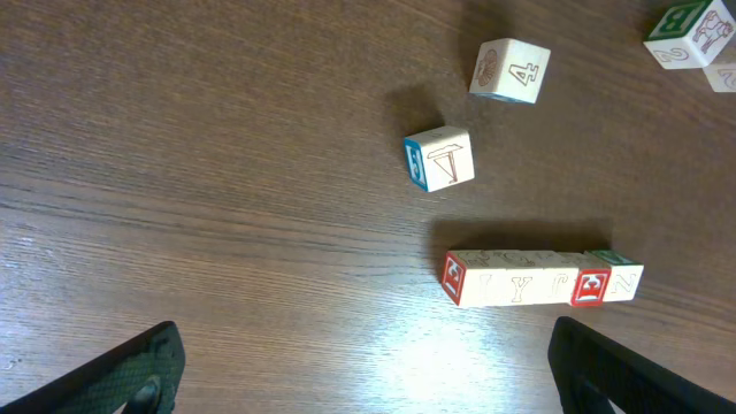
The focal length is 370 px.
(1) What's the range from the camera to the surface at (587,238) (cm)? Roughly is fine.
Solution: about 30 cm
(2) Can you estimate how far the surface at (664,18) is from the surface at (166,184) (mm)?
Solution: about 338 mm
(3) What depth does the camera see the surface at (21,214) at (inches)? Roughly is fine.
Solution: about 8 in
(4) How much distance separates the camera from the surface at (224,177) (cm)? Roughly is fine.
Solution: about 22 cm
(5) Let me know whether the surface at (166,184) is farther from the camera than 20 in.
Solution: no
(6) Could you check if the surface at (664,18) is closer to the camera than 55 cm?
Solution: yes
